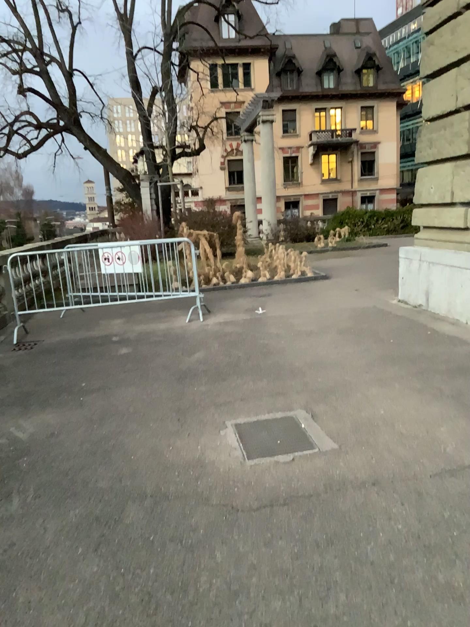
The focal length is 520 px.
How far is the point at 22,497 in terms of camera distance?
2852 mm

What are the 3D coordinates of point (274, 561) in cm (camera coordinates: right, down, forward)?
(17, 104, 213)

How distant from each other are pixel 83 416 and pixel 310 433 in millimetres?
1758

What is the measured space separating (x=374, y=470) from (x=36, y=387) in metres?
3.25

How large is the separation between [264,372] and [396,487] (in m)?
2.12

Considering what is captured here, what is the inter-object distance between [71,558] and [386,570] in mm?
1336

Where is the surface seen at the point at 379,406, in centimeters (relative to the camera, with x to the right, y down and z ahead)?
(101, 69, 360)

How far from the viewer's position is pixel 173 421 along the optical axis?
3705mm

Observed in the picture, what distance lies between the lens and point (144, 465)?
3.08 meters

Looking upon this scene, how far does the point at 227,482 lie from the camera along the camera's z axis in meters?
2.79

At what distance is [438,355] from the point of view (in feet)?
15.1

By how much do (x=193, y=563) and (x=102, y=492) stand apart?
2.80 feet

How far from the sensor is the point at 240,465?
2967 mm

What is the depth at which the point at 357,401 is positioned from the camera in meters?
3.74

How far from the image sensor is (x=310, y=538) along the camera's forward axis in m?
2.25

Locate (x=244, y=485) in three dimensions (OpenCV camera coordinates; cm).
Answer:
(6, 94, 275)

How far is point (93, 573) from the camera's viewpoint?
7.11 feet
